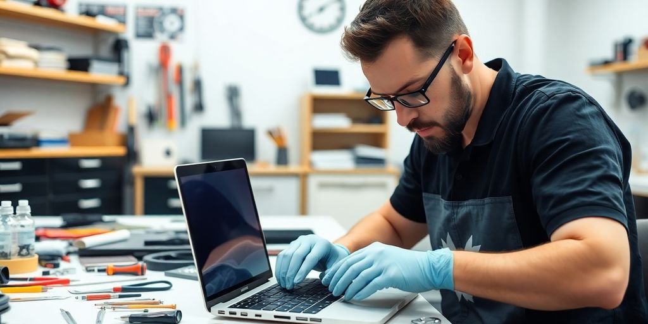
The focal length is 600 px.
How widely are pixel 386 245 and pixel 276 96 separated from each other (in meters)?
3.38

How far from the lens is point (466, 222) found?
4.26 ft

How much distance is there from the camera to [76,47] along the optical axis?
401 cm

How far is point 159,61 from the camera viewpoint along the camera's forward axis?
415 centimetres

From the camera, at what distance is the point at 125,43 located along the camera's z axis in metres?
3.99

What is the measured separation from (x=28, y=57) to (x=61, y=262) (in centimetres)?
234

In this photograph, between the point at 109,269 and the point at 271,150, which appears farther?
the point at 271,150

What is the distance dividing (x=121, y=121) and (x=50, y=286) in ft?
10.2

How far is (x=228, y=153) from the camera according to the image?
4.10 m

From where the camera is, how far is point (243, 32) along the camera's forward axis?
4.30 m

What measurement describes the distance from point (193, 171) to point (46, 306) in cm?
35

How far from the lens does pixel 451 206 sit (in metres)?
1.34

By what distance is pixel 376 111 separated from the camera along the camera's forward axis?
4395mm

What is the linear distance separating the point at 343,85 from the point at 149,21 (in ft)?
4.70

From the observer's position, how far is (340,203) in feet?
12.7

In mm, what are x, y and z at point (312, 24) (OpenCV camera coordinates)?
(-80, -991, 4371)

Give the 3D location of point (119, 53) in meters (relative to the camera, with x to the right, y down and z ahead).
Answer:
(-1.36, -0.72, 4.02)

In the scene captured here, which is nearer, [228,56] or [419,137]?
[419,137]

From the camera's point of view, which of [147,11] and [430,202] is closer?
[430,202]

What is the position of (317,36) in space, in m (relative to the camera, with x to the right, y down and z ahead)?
(-0.04, -0.91, 4.38)

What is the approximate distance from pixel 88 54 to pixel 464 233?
3445mm
